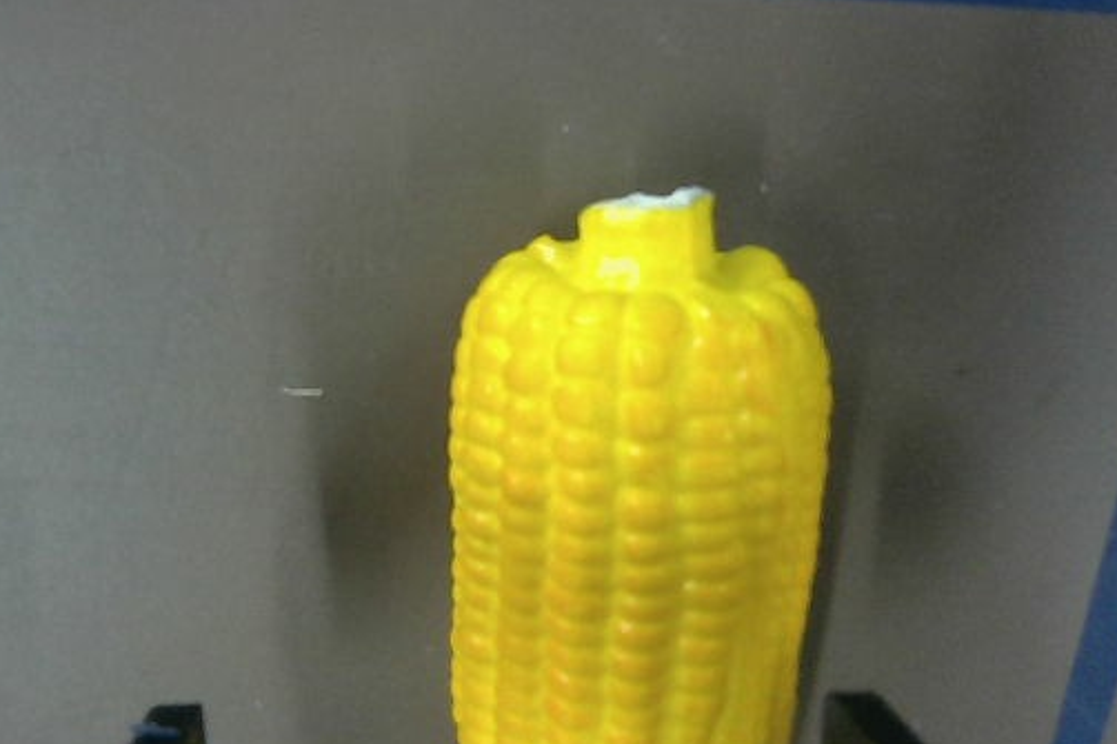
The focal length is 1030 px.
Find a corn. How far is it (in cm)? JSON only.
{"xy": [640, 387], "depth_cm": 12.5}
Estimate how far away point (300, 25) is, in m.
0.150
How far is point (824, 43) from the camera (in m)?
0.156
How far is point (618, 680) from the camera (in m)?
0.133
